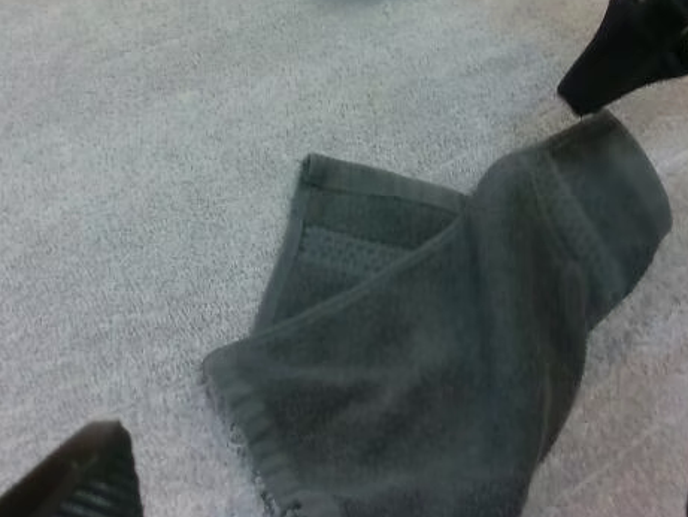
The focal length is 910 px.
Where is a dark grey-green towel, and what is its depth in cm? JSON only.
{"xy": [400, 384], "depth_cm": 42.9}
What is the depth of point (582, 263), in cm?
48.5
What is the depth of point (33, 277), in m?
0.46
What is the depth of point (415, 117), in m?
0.56
